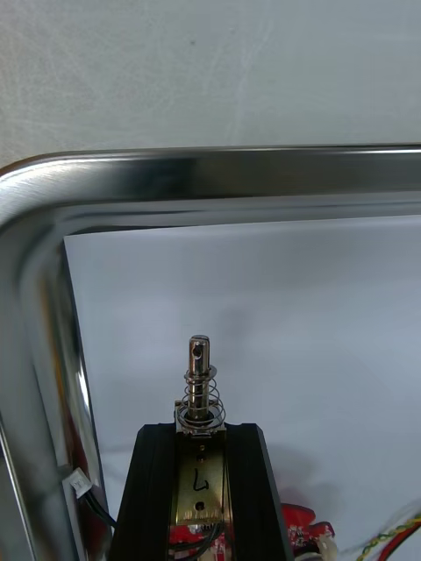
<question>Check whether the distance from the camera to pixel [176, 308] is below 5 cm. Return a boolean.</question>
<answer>false</answer>
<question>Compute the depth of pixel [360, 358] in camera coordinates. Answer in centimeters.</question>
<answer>roughly 13.9 cm</answer>
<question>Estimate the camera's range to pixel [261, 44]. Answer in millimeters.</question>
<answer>roughly 103 mm</answer>
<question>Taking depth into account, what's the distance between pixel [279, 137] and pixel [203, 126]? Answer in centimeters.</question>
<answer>roughly 2.5 cm</answer>
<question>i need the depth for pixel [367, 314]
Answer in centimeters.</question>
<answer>roughly 13.3 cm</answer>
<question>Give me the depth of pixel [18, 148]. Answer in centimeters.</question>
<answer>roughly 10.1 cm</answer>
